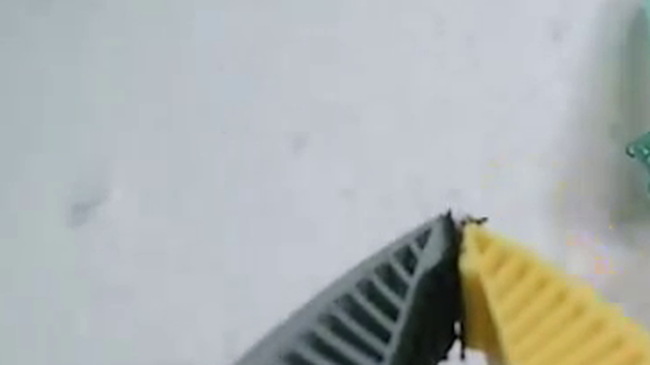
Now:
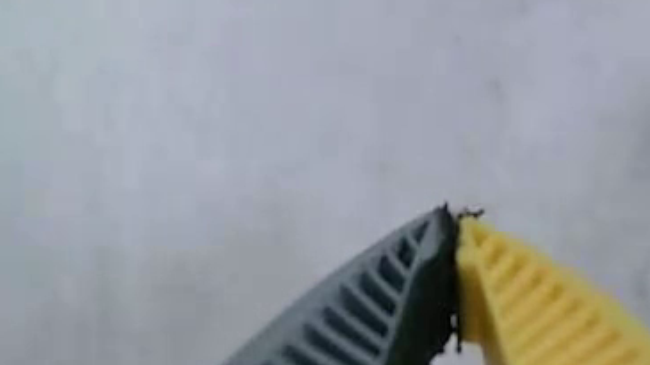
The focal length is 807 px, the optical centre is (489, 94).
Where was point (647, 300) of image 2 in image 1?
hidden
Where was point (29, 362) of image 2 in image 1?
out of view
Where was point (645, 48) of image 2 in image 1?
[545, 135]
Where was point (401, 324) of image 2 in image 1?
on the gripper
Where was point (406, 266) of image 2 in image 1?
on the gripper
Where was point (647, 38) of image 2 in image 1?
[545, 126]
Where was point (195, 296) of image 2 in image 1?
out of view
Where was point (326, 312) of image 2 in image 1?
on the gripper
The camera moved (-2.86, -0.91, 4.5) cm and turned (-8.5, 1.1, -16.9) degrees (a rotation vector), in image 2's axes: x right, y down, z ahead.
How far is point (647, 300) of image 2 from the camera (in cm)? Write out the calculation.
Match in image 1: hidden, so can't triangulate
Estimated depth: about 19.2 cm
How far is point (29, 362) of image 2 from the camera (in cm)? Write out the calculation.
Match in image 1: out of view, so can't triangulate
Estimated depth: about 18.6 cm
